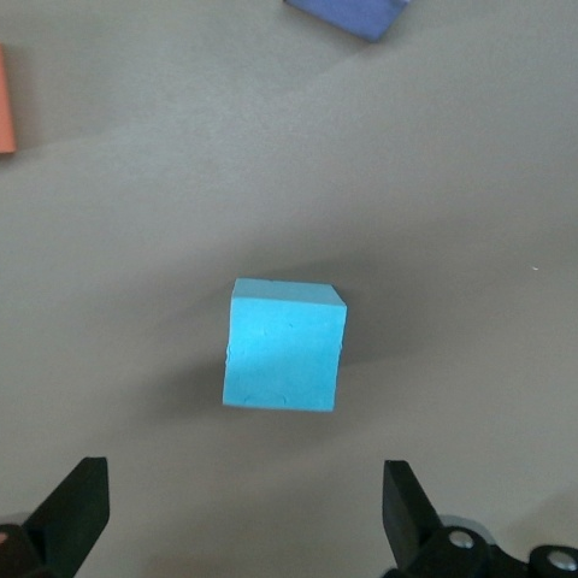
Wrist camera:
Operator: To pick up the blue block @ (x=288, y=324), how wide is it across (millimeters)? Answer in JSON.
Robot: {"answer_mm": 59}
